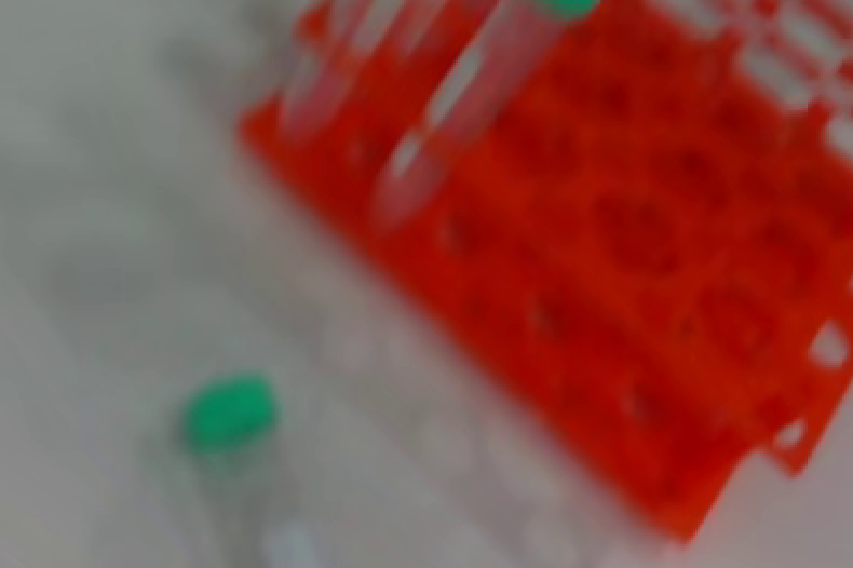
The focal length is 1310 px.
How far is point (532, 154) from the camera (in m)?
0.376
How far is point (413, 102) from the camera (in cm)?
35.2
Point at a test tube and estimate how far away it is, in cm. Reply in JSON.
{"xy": [232, 413], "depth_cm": 33.2}
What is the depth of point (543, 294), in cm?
36.6
